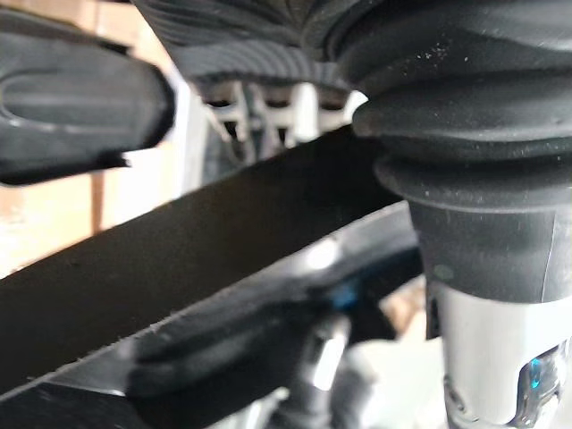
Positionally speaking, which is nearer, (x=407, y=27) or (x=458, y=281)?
(x=407, y=27)

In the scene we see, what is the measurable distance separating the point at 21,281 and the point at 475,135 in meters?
0.135

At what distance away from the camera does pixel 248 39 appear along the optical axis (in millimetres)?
84

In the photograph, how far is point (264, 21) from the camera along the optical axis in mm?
76

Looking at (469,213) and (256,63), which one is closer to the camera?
(469,213)

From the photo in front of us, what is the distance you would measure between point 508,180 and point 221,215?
7.8 cm

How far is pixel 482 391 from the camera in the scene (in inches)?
3.24

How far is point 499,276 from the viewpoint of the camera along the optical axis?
6.2 cm

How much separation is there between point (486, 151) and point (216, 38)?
0.277 ft

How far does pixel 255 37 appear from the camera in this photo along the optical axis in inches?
3.19

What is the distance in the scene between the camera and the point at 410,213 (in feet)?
0.245

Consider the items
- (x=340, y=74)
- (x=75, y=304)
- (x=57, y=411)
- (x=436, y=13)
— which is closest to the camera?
(x=436, y=13)

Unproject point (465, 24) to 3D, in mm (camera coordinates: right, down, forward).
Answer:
(28, -33, 44)

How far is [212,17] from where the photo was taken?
0.264 ft

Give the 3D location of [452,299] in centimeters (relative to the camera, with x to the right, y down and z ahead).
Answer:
(4.3, 2.1, 7.3)

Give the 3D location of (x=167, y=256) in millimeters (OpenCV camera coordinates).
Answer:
(-43, 12, 92)

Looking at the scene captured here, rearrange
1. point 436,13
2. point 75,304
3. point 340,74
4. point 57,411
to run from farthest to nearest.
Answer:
point 57,411 → point 75,304 → point 340,74 → point 436,13

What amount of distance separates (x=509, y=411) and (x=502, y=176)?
0.076m

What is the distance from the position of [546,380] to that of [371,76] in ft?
0.305

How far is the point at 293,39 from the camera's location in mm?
80

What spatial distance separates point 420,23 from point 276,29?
44mm

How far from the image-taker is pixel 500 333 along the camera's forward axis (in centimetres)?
6.7

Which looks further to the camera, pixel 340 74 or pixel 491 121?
pixel 340 74
